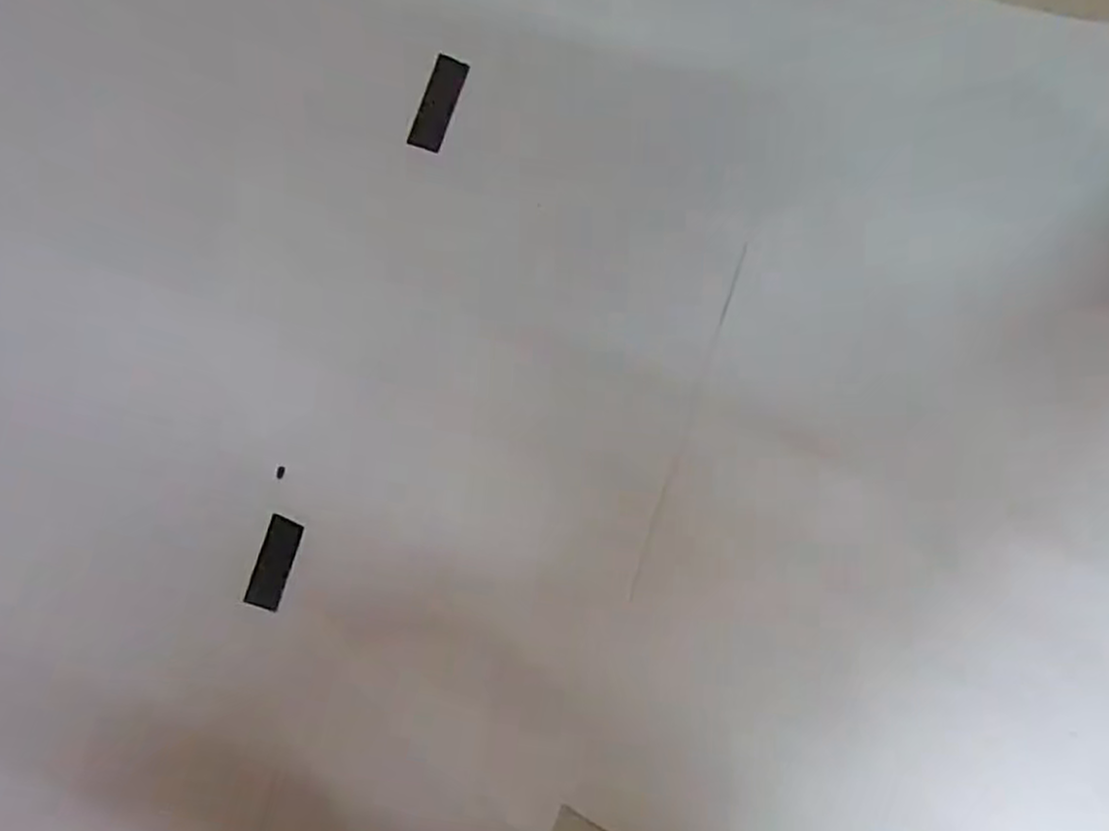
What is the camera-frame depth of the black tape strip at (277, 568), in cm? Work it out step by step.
Opposite edges: (290, 519), (259, 608)
Actual size across the view ≈ 6.2 cm
Size in pixels = √((290 - 259)² + (608 - 519)²) = 94 px
Focal length ≈ 750 px
Distance from the camera = focal length · actual size / size in pixels = 750 · 6.2 / 94 = 49.5 cm
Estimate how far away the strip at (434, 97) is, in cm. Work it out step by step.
Opposite edges: (455, 58), (421, 148)
Actual size across the view ≈ 6.7 cm
Size in pixels = √((455 - 421)² + (148 - 58)²) = 96 px
Distance from the camera = focal length · actual size / size in pixels = 750 · 6.7 / 96 = 52.3 cm
